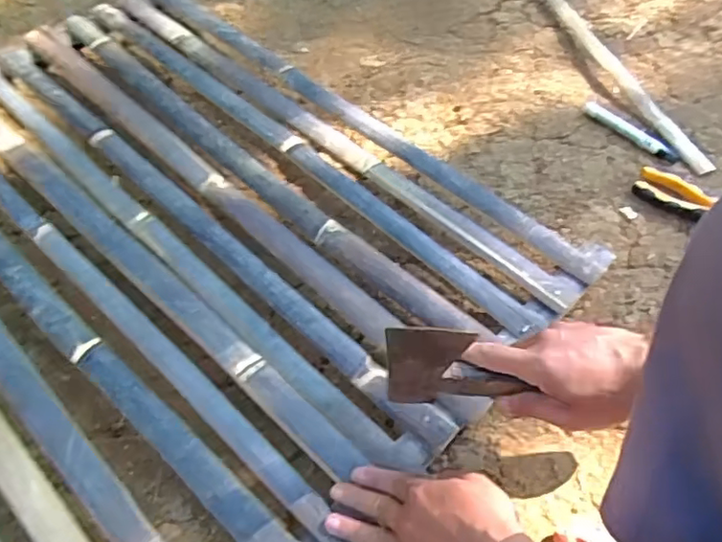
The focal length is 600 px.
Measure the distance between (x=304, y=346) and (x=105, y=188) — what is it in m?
0.345

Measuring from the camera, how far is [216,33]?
0.967 m

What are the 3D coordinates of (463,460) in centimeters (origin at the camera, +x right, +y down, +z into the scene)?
(9.6, 17.6, 56.2)

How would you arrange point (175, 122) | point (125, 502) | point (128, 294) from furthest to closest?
point (175, 122)
point (128, 294)
point (125, 502)

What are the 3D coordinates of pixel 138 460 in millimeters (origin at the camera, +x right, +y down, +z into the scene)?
(-220, 187, 600)

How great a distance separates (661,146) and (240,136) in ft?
1.890

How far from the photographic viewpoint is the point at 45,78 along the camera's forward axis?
3.002 feet

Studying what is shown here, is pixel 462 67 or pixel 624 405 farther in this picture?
pixel 462 67

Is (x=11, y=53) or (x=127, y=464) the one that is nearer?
(x=127, y=464)

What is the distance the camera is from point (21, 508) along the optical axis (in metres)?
0.529

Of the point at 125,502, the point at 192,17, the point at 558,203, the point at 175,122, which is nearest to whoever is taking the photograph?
the point at 125,502

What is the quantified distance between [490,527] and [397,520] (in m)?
0.090

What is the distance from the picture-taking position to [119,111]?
0.866 meters

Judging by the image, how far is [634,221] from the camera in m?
0.730

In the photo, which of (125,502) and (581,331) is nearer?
(581,331)

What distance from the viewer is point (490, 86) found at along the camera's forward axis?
89.9 centimetres

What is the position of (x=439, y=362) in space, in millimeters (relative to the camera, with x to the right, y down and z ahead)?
(61, 71, 466)

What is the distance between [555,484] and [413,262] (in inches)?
11.16

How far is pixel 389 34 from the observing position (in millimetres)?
992

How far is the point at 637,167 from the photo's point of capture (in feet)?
2.561

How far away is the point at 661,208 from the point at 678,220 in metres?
0.025

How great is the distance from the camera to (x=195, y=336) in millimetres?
635

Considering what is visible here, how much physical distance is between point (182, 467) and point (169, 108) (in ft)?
1.686
